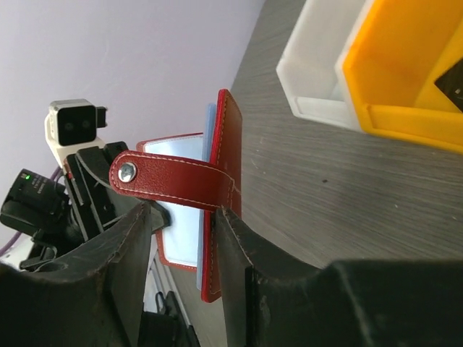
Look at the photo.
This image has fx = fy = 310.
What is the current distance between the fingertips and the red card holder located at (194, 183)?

1.8 centimeters

